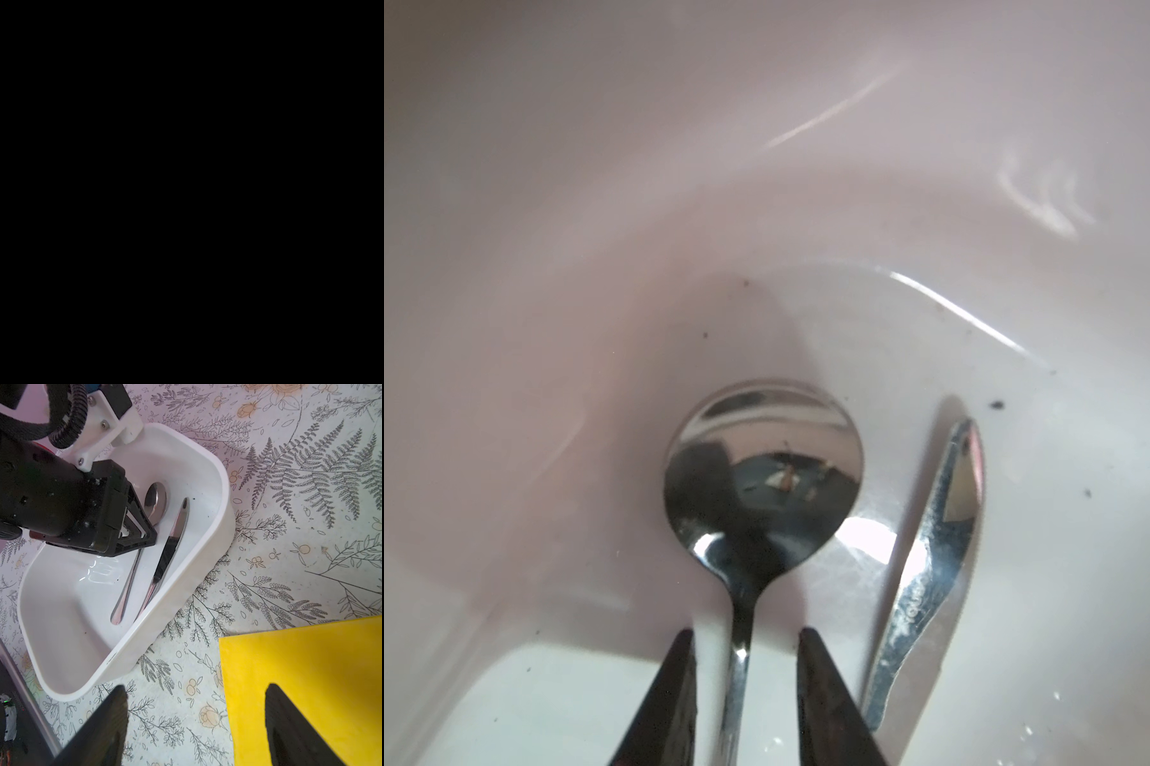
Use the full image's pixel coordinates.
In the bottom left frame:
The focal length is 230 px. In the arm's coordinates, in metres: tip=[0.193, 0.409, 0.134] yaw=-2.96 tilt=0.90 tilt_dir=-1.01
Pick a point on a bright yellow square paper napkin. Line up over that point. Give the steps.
Bright yellow square paper napkin: pixel (370, 669)
Going straight down, the gripper lands at: (252, 676)
Gap right in the image: about 0.083 m
Gap up in the image: about 0.006 m
Image right, in the arm's axes = (cos(yaw), sin(yaw)) = (cos(-2.96), sin(-2.96)) = (-0.984, -0.181)
Image up, in the arm's axes = (-sin(yaw), cos(yaw)) = (0.181, -0.984)
Move = gap right * image right + gap up * image up = 0.083 * (-0.984, -0.181) + 0.006 * (0.181, -0.984) = (-0.081, -0.021) m
New position = tip + move = (0.193, 0.409) + (-0.081, -0.021) = (0.112, 0.388) m
Distance to move = sqrt((-0.081)^2 + (-0.021)^2) = 0.084 m
Lined up already (within 0.02 m)? 0.084 >= 0.02, so no
